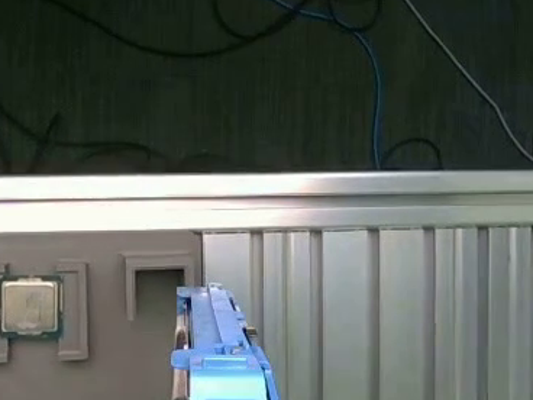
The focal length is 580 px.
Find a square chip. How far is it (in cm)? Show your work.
Location: (29, 307)
Edge pixels: (0, 306), (58, 306)
Size in the image = 58 - 0 = 58 px
Real size ≈ 3.4 cm
Distance from the camera = focal length * real size / size in the image = 580 * 3.4 / 58 = 34.0 cm
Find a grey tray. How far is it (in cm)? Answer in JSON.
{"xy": [100, 367], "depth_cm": 35.4}
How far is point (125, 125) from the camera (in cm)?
119.9
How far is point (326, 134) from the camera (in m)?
1.251
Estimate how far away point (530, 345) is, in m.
0.395
